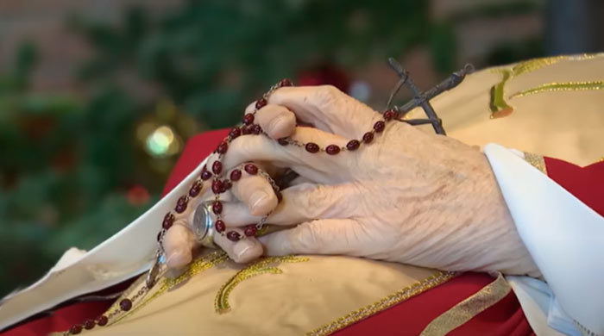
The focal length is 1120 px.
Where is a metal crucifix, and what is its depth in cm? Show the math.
Pixel: (424, 96)
Opposite edges: (386, 105), (473, 70)
Size in pixels = √((473 − 386)² + (105 − 70)²) = 94 px
Real size ≈ 5.5 cm
Distance = focal length × real size / size in pixels = 1120 × 5.5 / 94 = 65.5 cm
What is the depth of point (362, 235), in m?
0.627
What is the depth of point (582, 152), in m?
0.664
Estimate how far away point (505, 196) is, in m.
0.611
